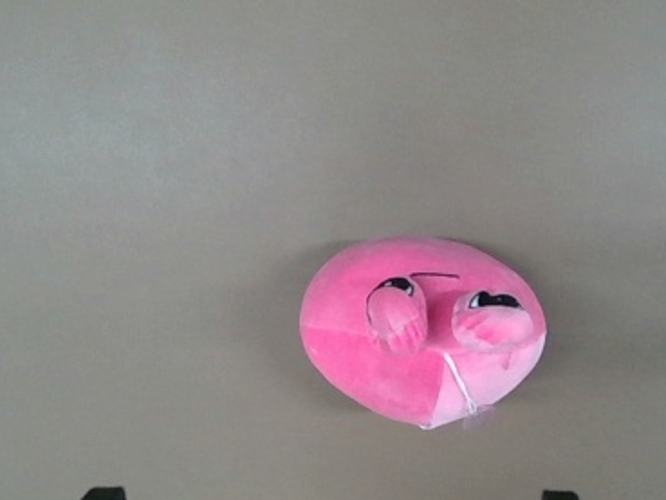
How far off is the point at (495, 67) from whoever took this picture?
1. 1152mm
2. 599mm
2
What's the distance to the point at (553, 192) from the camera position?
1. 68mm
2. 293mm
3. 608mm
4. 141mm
3
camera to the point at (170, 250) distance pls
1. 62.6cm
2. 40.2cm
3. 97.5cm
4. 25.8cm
1
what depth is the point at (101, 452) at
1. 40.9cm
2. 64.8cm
2
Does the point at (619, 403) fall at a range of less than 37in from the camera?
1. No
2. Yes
2
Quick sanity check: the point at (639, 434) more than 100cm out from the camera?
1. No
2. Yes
1
